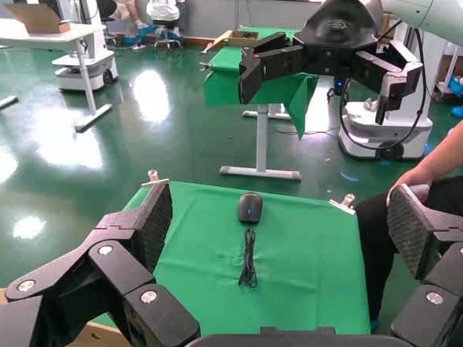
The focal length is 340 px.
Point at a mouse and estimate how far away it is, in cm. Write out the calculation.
Location: (250, 204)
Edges: (249, 224), (251, 192)
Size in the image = √((251 − 249)² + (224 − 192)²) = 32 px
Actual size ≈ 8.3 cm
Depth = focal length × actual size ÷ size in the image = 340 × 8.3 ÷ 32 = 88.2 cm
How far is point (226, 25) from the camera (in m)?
4.742
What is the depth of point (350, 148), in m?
2.306
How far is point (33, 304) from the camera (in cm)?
8.4
